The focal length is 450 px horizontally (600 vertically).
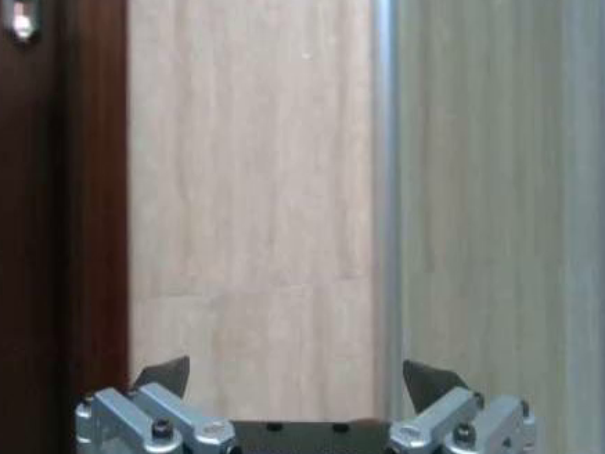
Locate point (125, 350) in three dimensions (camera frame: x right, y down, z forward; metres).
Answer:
(-0.248, 0.129, 0.616)

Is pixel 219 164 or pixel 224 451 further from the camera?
pixel 219 164

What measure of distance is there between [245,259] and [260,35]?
0.292 meters

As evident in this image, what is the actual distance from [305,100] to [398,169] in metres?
0.224

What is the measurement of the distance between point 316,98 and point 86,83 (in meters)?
0.410

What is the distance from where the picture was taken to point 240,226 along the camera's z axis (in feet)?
2.459

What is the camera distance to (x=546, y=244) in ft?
4.487

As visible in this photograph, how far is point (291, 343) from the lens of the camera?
0.811m

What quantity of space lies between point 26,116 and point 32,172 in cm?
6.2

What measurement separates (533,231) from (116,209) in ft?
3.810

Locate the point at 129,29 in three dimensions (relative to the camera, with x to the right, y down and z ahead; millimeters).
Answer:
(-253, -216, 640)

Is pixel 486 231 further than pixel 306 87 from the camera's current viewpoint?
Yes

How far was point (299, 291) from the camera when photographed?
822 mm

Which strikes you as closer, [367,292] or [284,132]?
[284,132]

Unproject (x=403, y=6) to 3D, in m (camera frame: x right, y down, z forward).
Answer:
(0.208, -0.344, 0.946)

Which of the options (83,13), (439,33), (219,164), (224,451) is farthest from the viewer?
(439,33)

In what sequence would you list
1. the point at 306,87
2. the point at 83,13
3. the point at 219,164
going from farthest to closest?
1. the point at 306,87
2. the point at 219,164
3. the point at 83,13

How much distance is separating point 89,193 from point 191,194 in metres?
0.156

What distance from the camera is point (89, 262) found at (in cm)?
59.3

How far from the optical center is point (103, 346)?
1.965ft

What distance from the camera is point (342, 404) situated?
0.880 metres

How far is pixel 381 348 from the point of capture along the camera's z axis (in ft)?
2.991

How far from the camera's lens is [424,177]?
972 mm
